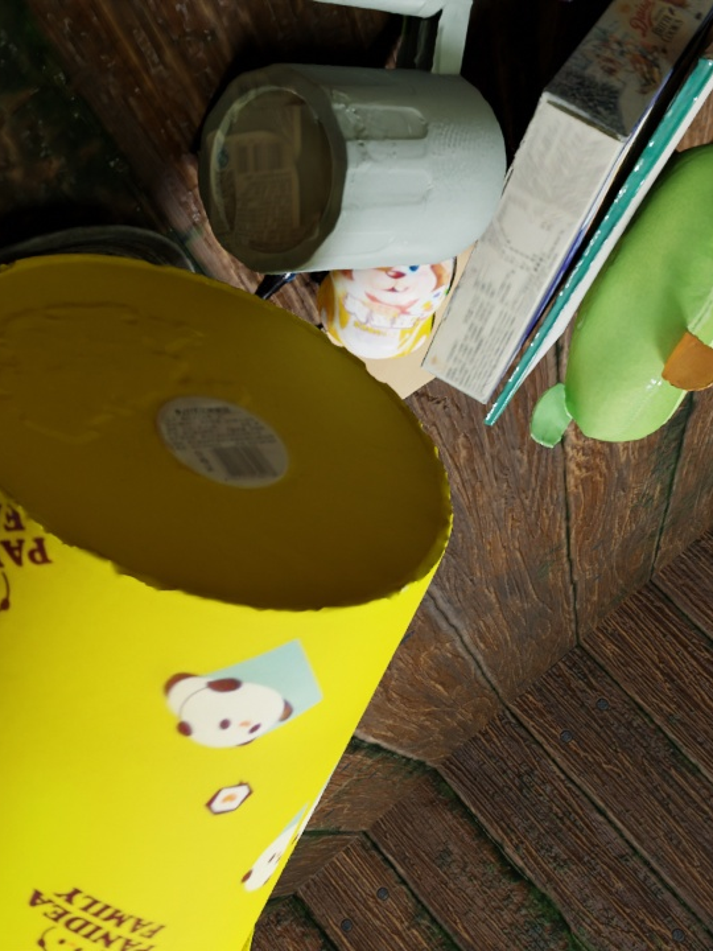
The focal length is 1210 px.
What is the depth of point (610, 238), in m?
0.78
